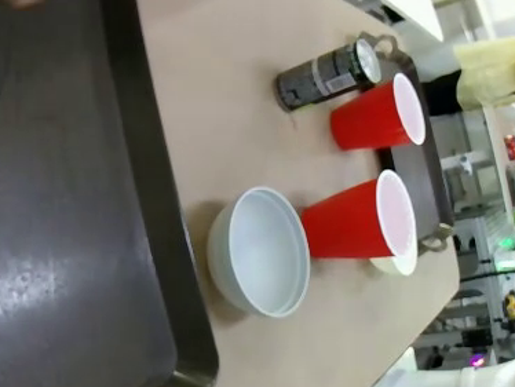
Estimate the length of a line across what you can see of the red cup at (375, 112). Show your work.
Real size ≈ 11.7 cm
Edges: (331, 117), (421, 107)
Size in pixels = √((421 − 331)² + (117 − 107)²) = 91 px
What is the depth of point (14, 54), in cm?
28.9
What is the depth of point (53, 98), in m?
0.32
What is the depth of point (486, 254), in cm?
218.5
